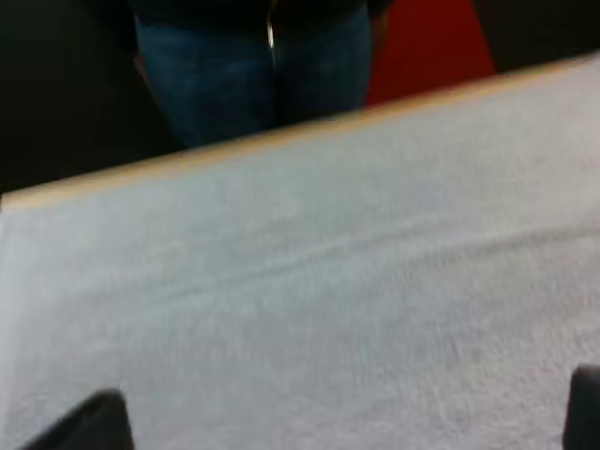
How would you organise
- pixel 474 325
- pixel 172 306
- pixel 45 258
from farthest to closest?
1. pixel 45 258
2. pixel 172 306
3. pixel 474 325

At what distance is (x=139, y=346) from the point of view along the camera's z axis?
18.34 inches

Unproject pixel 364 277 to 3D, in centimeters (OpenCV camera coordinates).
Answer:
(4.5, 3.7, 49.1)

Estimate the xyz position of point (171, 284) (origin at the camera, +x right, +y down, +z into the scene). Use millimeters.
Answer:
(-125, 44, 506)

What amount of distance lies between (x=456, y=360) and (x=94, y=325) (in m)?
0.297

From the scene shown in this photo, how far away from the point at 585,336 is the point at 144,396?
33.2 centimetres

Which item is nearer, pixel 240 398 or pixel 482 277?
pixel 240 398

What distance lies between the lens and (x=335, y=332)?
461 mm

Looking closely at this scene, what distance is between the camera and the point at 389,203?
0.539m

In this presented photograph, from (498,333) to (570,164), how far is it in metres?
0.196

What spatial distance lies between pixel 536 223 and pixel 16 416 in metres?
0.442

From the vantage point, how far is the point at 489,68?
1139mm

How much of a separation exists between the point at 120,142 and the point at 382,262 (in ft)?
3.555

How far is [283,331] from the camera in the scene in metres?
0.468

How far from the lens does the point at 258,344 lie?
1.511 feet

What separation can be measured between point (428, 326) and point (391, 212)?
0.122 metres

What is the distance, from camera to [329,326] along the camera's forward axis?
0.465m

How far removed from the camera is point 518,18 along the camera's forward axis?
1.414 m

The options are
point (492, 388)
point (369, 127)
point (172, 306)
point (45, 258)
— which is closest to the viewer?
point (492, 388)

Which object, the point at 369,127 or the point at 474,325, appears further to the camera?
the point at 369,127

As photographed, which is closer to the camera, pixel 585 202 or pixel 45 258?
pixel 585 202

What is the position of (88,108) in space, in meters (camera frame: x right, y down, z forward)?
(-0.557, -0.317, 1.436)

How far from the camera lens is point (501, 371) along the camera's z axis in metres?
0.420
